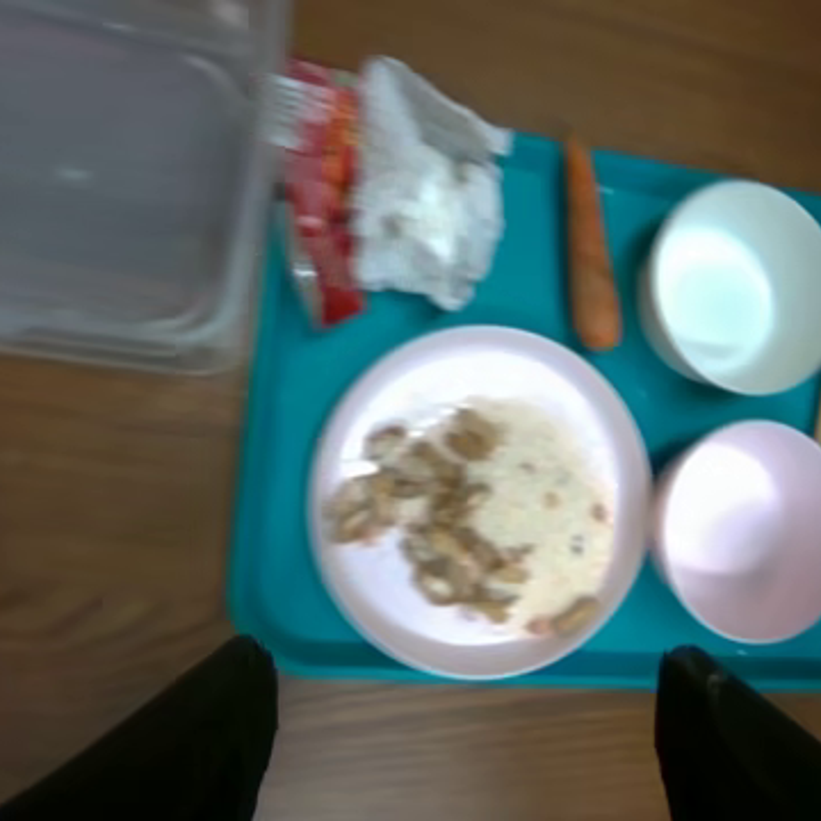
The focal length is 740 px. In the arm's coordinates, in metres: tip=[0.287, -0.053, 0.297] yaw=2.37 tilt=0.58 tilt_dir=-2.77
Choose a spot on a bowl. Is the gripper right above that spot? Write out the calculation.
Bowl: pixel (744, 293)
Going straight down, the gripper lands at: (313, 516)
Error right in the picture ≈ 0.251 m
Error up in the picture ≈ 0.132 m
Picture right, in the arm's axes = (cos(yaw), sin(yaw)) = (cos(2.37), sin(2.37)) = (-0.717, 0.697)
Picture up, in the arm's axes = (-sin(yaw), cos(yaw)) = (-0.697, -0.717)
Move = error right × picture right + error up × picture up = 0.251 × (-0.717, 0.697) + 0.132 × (-0.697, -0.717) = (-0.272, 0.080) m
Goal = tip + move = (0.287, -0.053) + (-0.272, 0.080) = (0.015, 0.027) m
Distance to move = √((-0.272)² + 0.080²) = 0.284 m
Lined up (within 0.02 m)? 0.284 ≥ 0.02, so no
